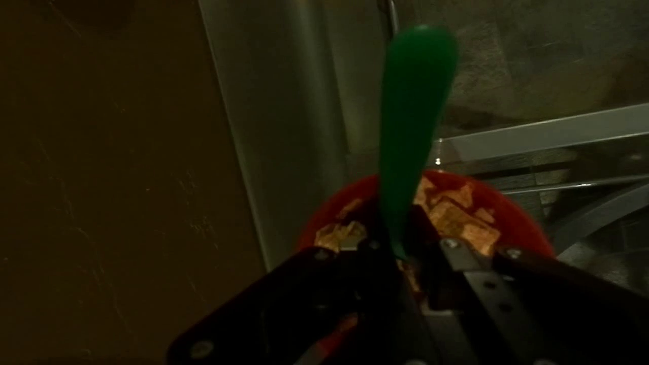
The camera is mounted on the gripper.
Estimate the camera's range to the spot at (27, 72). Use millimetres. approx. 217 millimetres
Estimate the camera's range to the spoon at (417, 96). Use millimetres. approx. 121 millimetres
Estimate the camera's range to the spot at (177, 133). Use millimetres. approx. 293 millimetres
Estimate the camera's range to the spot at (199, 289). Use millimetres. approx. 274 millimetres
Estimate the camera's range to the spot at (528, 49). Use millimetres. approx. 830 millimetres
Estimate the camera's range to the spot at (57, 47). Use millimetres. approx. 235 millimetres
